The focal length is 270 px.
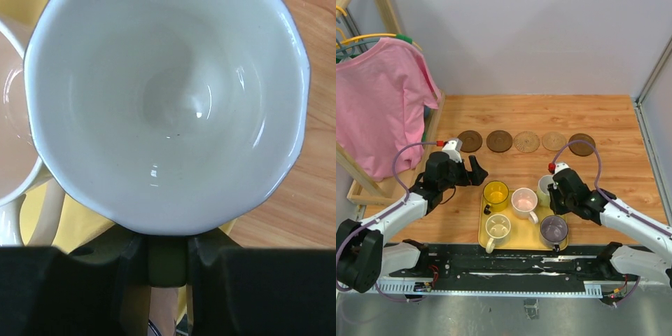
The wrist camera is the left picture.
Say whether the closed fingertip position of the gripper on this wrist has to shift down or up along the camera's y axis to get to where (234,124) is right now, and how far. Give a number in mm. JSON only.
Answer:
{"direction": "up", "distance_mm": 34}

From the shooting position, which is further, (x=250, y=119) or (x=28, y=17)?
(x=28, y=17)

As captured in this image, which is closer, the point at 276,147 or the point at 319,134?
the point at 276,147

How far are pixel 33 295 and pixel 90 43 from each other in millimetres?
77

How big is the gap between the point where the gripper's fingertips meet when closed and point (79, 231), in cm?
10.8

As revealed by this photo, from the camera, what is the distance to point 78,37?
8.3 centimetres

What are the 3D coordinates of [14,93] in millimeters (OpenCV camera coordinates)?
(-105, -51, 191)

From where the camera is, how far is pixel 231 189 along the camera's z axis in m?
0.088

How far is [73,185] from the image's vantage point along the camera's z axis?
88mm

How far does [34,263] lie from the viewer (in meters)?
0.033

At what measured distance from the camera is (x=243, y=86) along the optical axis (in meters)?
0.091

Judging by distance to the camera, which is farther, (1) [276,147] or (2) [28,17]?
(2) [28,17]

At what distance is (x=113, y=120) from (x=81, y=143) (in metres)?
0.016

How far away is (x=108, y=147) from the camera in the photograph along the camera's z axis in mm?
98

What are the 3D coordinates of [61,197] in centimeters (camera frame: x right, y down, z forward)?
(-6.9, 1.9, 18.1)

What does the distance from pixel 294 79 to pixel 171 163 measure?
49 millimetres

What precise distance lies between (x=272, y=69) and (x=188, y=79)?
35mm

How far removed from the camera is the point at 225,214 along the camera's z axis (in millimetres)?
86

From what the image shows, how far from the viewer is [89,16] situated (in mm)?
79

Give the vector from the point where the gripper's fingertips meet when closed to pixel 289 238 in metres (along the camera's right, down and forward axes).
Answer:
(0.093, 0.036, 0.056)

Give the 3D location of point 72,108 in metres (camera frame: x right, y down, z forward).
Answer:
(-0.032, -0.020, 0.092)

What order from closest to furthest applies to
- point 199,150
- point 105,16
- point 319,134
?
point 105,16, point 199,150, point 319,134

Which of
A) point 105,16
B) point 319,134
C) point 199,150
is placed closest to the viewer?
point 105,16

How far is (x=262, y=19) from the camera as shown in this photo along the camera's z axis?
0.076 meters

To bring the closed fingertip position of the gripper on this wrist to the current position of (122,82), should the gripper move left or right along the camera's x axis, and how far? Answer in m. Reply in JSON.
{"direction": "left", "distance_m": 0.018}
